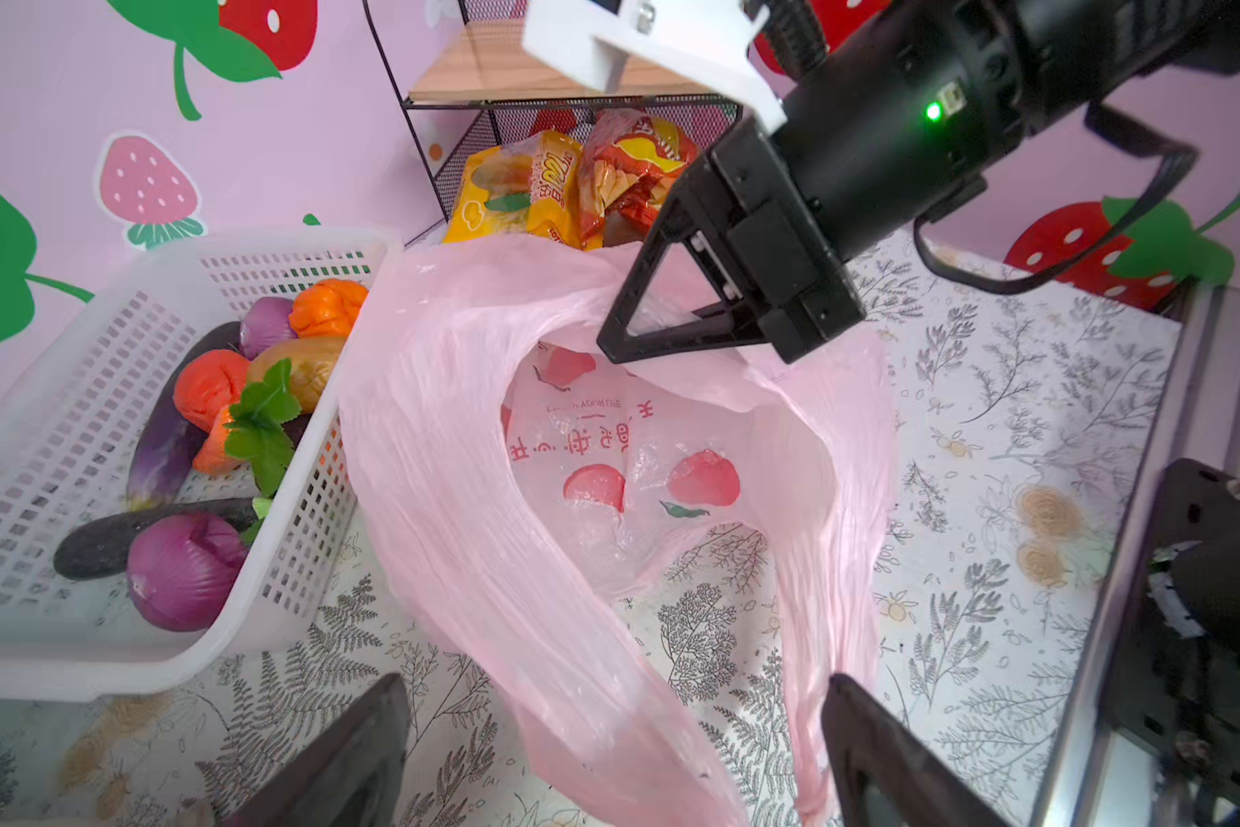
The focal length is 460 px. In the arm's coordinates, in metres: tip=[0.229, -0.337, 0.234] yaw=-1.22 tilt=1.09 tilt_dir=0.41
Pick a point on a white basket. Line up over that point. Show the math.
White basket: at (84, 666)
Where the gripper would land: (660, 754)
Offset right in the picture ≈ -0.285 m
Offset up in the picture ≈ 0.036 m
Picture right, in the arm's axes = (cos(yaw), sin(yaw)) = (cos(-1.22), sin(-1.22)) = (0.344, -0.939)
Picture up, in the arm's axes = (-sin(yaw), cos(yaw)) = (0.939, 0.344)
Move = offset right × picture right + offset up × picture up = -0.285 × (0.344, -0.939) + 0.036 × (0.939, 0.344) = (-0.064, 0.280) m
New position = tip + move = (0.229, -0.337) + (-0.064, 0.280) = (0.165, -0.057) m
Distance to move = √((-0.064)² + 0.280²) = 0.287 m
Lined up before moving (within 0.02 m)? 0.287 ≥ 0.02, so no
